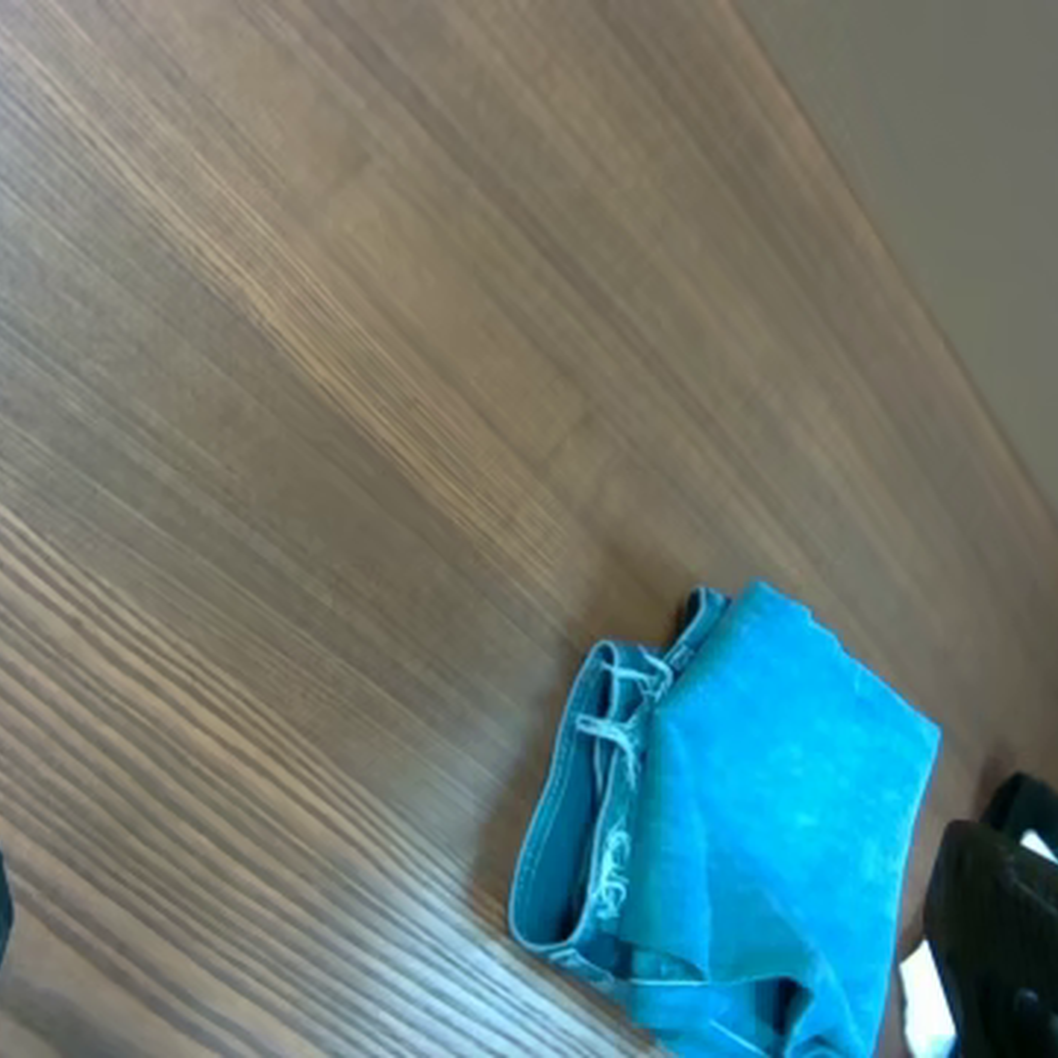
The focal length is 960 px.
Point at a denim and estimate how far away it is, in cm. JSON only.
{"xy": [718, 839], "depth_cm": 45.3}
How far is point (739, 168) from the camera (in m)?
0.566
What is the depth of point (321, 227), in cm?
41.3
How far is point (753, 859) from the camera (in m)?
0.455
